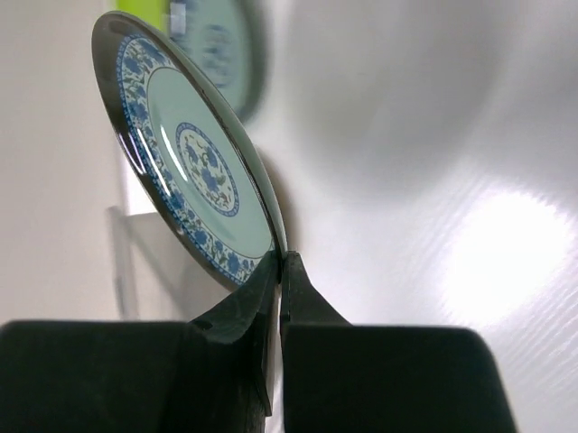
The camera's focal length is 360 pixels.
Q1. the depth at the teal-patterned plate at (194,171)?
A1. 19 centimeters

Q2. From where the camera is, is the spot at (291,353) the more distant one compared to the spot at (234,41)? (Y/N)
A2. N

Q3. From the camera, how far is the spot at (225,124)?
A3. 13 centimeters

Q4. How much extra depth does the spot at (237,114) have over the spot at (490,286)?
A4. 14 centimeters

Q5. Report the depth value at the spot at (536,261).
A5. 17 centimeters

